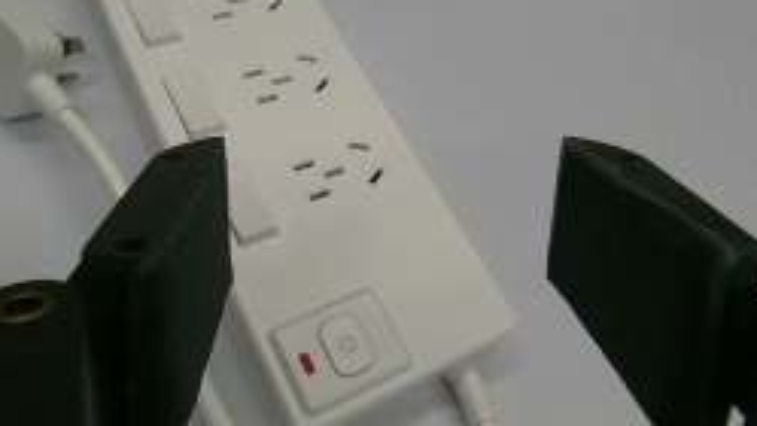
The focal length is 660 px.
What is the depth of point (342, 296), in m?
0.213
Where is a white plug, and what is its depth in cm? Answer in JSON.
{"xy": [13, 53], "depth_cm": 22.5}
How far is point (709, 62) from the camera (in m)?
0.354
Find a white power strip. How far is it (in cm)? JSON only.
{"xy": [366, 296], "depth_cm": 21.4}
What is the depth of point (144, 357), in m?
0.076
